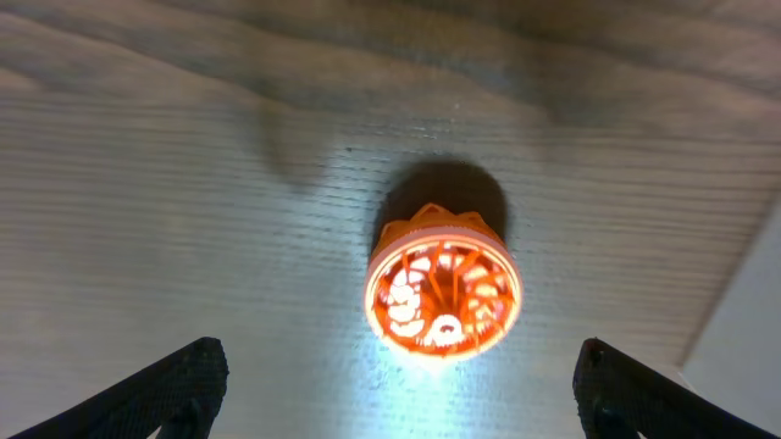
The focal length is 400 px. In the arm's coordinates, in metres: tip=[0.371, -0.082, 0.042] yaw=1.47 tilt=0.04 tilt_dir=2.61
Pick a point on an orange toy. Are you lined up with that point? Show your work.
Orange toy: at (443, 290)
Where the gripper would land: (388, 288)
Gap right in the picture ~ 0.017 m
Gap up in the picture ~ 0.001 m
Picture right, in the arm's axes = (cos(yaw), sin(yaw)) = (cos(1.47), sin(1.47)) = (0.101, 0.995)
Picture up, in the arm's axes = (-sin(yaw), cos(yaw)) = (-0.995, 0.101)
Move = gap right * picture right + gap up * picture up = 0.017 * (0.101, 0.995) + 0.001 * (-0.995, 0.101) = (0.001, 0.017) m
Goal = tip + move = (0.371, -0.082) + (0.001, 0.017) = (0.372, -0.065) m
Length of the move = sqrt(0.001**2 + 0.017**2) = 0.017 m
Lined up (within 0.02 m)? 0.017 < 0.02, so yes
